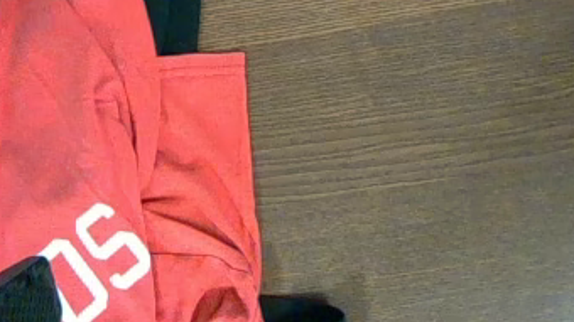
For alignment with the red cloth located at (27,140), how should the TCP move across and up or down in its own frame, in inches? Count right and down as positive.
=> (-7.3, 4.1)
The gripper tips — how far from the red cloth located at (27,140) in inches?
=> 11.9
